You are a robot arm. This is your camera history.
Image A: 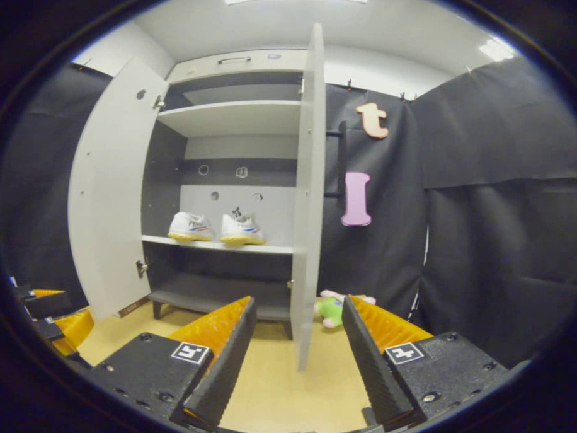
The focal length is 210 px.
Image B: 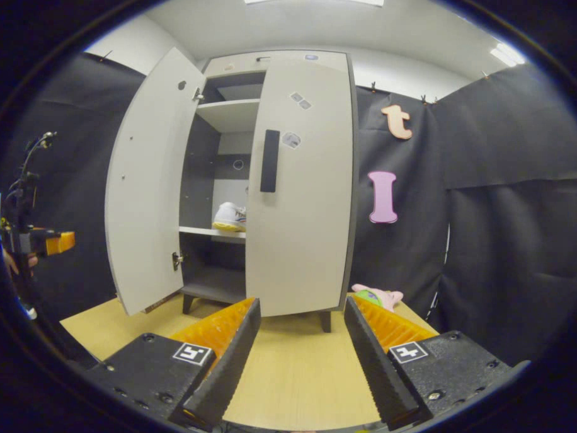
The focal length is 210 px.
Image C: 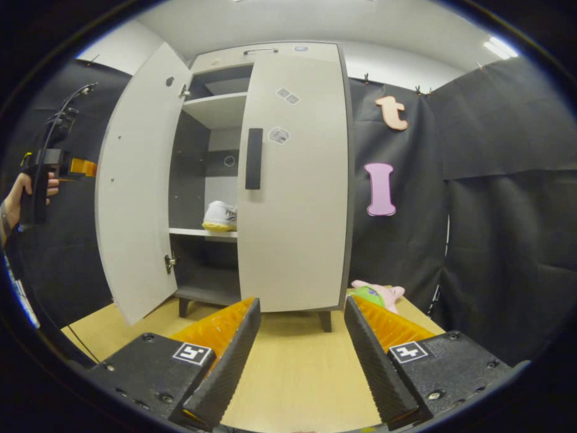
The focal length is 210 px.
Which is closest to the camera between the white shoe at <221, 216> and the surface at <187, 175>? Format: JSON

{"result": "white shoe at <221, 216>"}

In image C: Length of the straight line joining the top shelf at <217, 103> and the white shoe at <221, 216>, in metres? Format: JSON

{"result_m": 0.424}

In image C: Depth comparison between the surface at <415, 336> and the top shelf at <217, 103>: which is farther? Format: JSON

{"result": "top shelf at <217, 103>"}

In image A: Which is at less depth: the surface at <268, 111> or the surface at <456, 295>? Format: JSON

{"result": "surface at <268, 111>"}

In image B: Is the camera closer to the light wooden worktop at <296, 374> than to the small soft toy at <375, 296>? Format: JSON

{"result": true}

